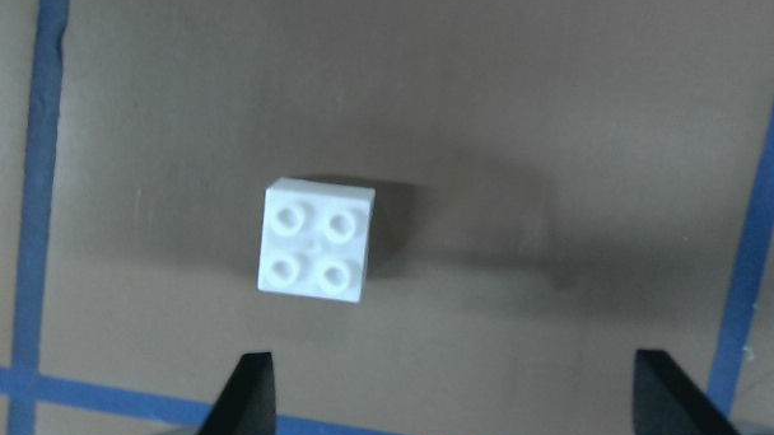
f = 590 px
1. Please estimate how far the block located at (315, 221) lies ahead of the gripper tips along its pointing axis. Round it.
0.02m ahead.
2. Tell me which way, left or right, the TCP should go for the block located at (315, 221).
Pretty sure it's left.
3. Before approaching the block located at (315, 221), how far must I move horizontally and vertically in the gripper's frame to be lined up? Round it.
The gripper should go 0.04m to the left and 0.03m up.
